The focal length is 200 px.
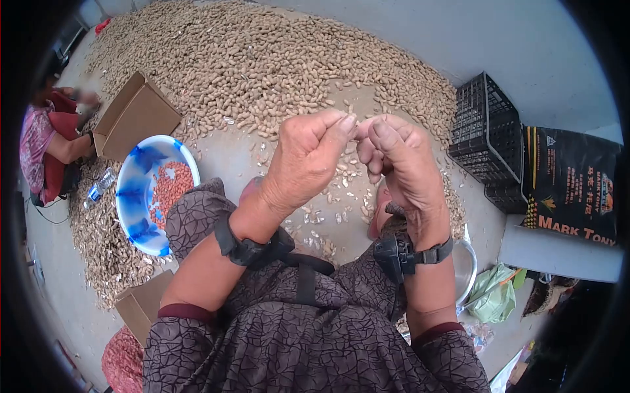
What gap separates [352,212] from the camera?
0.684 m

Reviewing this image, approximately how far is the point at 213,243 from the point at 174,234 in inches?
2.90

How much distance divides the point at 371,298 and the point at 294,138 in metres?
0.315

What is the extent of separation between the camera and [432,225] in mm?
195

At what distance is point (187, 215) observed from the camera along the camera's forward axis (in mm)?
204

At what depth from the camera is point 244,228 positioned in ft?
0.575

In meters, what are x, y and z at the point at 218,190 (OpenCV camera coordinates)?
(-0.218, -0.013, 0.382)

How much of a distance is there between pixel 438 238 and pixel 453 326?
0.440 feet

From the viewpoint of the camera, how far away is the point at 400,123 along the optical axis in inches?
7.51

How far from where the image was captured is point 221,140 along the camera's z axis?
609 millimetres

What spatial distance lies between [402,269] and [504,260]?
1038mm

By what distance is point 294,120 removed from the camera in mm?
159

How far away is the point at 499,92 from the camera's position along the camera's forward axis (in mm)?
560

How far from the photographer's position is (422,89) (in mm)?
736

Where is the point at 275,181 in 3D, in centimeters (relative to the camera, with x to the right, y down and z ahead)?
(-4.1, -1.3, 17.1)

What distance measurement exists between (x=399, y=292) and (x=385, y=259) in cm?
12.1

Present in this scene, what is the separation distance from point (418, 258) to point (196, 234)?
0.269 meters

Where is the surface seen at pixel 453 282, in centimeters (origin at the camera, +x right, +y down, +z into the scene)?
(19.2, 12.5, 22.9)
